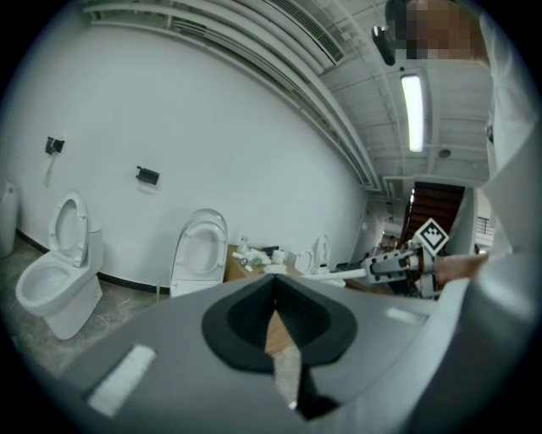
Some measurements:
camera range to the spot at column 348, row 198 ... 110.9 in
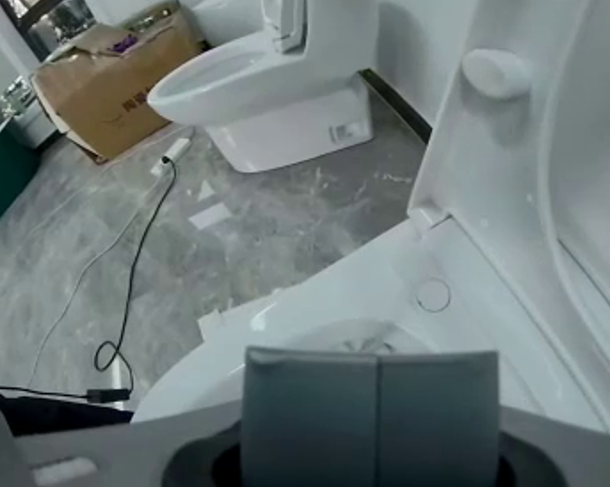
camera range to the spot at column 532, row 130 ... 4.5 in
